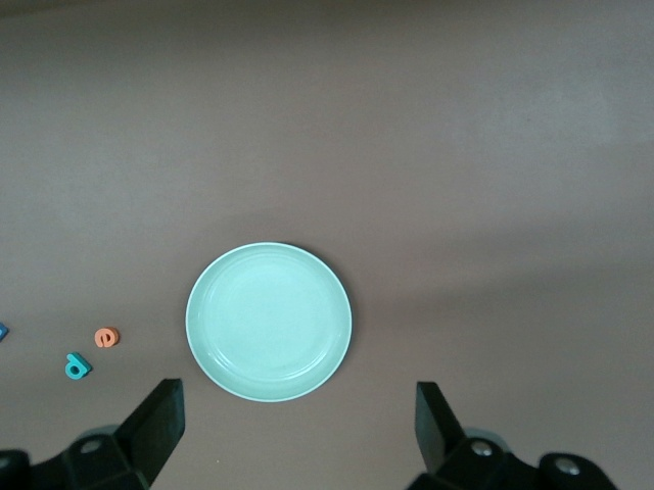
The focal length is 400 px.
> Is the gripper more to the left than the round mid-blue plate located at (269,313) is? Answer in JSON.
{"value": false}
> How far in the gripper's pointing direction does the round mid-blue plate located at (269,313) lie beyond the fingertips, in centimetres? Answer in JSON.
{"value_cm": 32.5}
